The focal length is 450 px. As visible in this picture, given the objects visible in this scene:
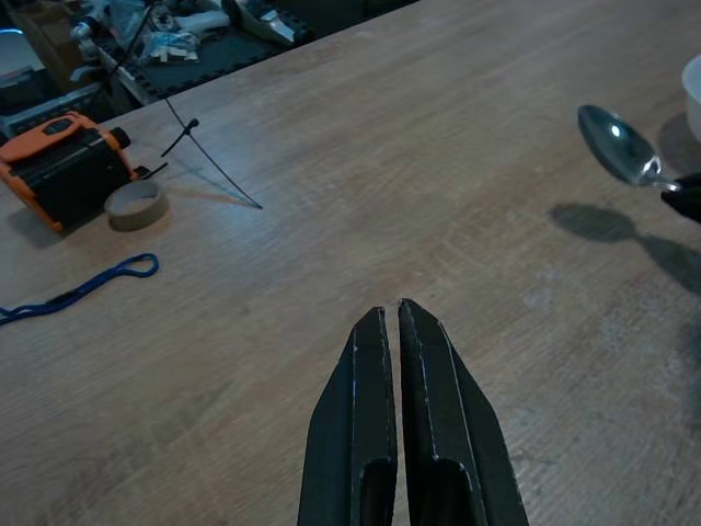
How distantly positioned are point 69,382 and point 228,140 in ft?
0.868

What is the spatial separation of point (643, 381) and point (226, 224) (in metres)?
0.297

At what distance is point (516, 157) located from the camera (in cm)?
38.5

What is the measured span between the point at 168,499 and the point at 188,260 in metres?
0.168

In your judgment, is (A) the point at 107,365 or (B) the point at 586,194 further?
(B) the point at 586,194

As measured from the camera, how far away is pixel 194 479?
22.1 cm

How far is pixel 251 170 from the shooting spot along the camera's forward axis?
0.407 metres

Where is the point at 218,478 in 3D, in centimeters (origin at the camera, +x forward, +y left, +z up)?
(22.1, 6.8, -10.7)

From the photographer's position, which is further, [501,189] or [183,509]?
[501,189]

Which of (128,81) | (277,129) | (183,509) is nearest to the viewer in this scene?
(183,509)

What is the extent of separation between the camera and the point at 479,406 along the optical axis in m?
0.075

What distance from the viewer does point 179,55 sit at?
108.0cm

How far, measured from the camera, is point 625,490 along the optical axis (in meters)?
0.201

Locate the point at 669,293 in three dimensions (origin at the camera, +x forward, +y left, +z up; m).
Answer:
(0.275, -0.191, -0.020)

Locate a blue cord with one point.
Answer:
[78, 293]

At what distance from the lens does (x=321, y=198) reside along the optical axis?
14.58 inches

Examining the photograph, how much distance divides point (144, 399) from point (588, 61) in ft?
1.738

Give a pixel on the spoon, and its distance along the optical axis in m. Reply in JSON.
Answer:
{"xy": [622, 146], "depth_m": 0.277}

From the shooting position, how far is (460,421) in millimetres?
70
